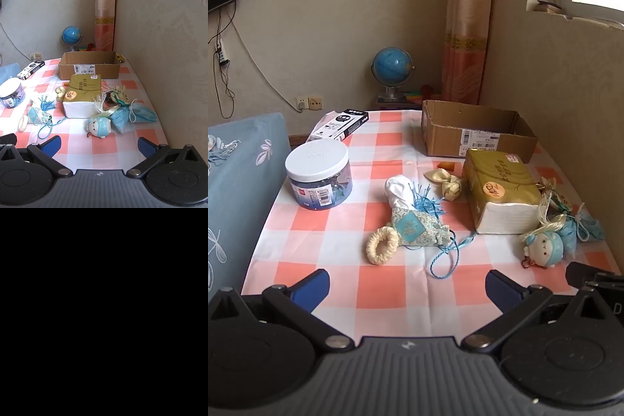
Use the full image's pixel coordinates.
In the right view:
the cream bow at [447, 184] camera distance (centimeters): 36.1
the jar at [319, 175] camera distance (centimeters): 30.1
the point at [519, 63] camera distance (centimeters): 60.5
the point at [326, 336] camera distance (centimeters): 5.9
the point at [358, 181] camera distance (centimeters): 39.4
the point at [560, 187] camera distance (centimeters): 42.2
